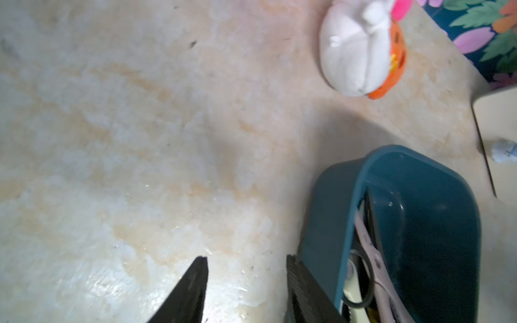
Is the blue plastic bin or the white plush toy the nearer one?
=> the white plush toy
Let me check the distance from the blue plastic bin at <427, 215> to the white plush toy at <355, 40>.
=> 196 millimeters
